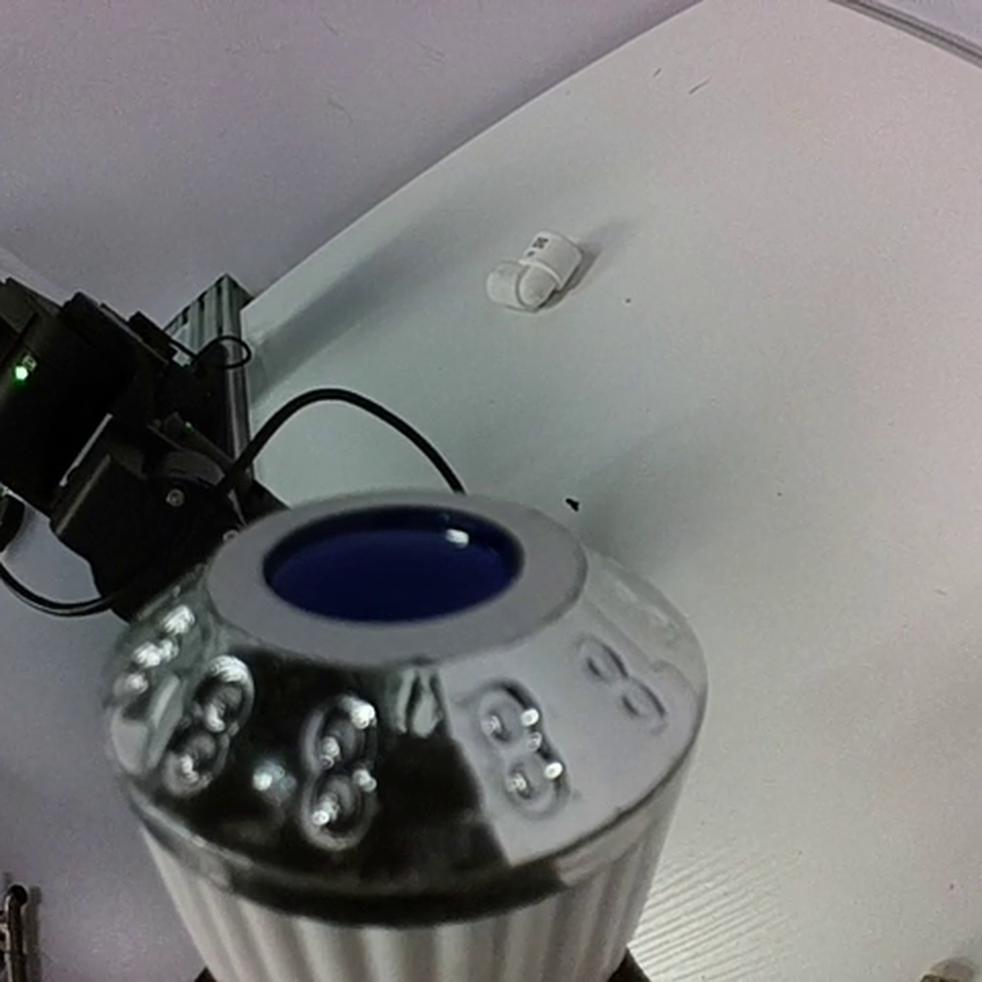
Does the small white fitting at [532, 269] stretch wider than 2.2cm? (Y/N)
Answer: Y
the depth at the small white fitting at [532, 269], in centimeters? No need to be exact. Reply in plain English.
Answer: That's 48cm.
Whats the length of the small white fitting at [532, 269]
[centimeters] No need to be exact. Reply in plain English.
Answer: close to 7cm
